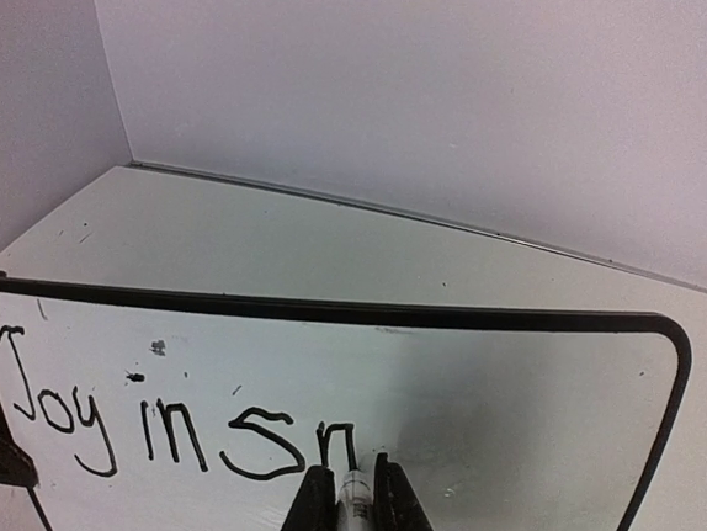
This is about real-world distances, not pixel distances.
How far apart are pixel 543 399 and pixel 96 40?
2.714ft

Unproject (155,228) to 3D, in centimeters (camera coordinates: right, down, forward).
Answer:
(-27.1, -5.1, 53.9)

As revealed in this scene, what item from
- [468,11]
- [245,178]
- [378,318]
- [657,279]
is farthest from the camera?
[245,178]

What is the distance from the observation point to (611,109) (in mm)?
375

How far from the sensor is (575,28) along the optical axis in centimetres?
34.4

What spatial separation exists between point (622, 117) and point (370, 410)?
42.9 centimetres

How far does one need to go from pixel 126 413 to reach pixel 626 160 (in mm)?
501

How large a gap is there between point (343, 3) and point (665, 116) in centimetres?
38.2

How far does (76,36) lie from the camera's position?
54.9 cm

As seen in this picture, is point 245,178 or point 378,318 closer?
point 378,318

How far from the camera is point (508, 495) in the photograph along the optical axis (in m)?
0.13

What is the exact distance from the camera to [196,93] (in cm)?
59.2

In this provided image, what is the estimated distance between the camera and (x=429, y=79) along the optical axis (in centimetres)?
44.8

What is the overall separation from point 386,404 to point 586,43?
1.369 feet

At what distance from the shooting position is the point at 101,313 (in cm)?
13.0

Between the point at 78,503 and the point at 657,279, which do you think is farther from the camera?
the point at 657,279

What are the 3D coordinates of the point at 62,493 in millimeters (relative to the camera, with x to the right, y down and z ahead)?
(-148, 116, 159)

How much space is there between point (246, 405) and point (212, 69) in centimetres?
56.6

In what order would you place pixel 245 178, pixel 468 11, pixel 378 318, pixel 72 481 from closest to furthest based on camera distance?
1. pixel 378 318
2. pixel 72 481
3. pixel 468 11
4. pixel 245 178

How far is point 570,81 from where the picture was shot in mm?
379

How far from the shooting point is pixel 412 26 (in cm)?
41.5

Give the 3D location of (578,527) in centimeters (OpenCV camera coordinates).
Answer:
(8.7, 10.1, 12.7)

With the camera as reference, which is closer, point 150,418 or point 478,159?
point 150,418
